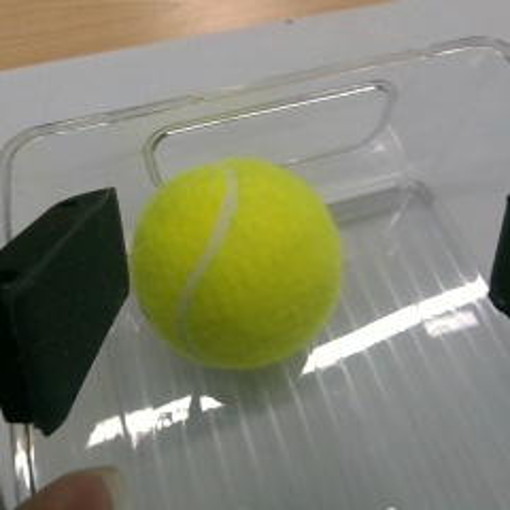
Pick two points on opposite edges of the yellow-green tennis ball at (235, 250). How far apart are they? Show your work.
Real size ≈ 6.4 cm
Edges: (235, 158), (235, 368)
Apparent size = 368 − 158 = 210 px
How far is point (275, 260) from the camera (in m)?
0.128
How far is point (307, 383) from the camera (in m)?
0.172
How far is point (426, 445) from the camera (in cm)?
16.3
